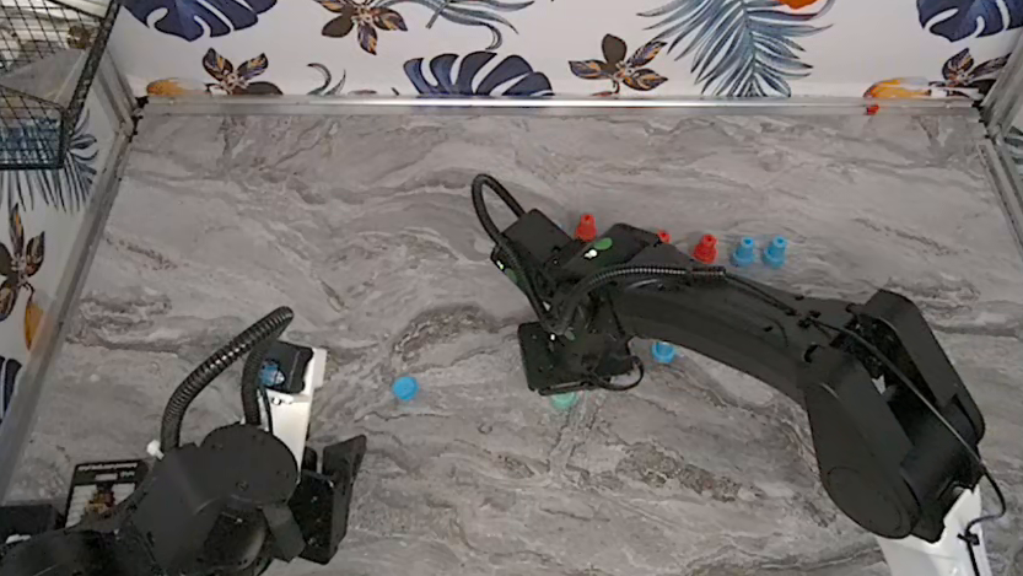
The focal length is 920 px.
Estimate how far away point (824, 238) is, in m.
1.11
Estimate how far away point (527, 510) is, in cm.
89.6
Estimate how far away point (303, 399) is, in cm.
60.5
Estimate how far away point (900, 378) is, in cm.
59.1
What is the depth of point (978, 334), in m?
1.02
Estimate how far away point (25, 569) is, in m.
0.47
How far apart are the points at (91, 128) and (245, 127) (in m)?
0.20
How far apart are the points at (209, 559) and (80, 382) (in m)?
0.58
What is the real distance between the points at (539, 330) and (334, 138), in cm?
47.5
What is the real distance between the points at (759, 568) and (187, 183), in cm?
80.2
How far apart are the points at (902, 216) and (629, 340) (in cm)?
59.5
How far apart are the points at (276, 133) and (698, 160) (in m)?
0.56
